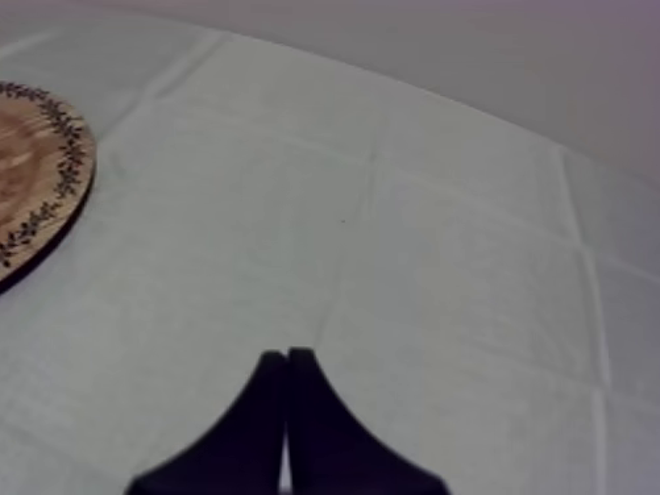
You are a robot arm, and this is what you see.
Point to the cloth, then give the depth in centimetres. (444, 263), 40.0cm
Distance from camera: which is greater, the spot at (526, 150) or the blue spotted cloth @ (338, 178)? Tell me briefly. I don't see a blue spotted cloth.
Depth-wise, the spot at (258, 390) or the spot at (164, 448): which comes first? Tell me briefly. Closer: the spot at (258, 390)
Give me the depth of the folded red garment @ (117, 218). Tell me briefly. I don't see the folded red garment anywhere in the frame.
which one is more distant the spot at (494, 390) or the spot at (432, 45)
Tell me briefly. The spot at (432, 45) is the farther one.
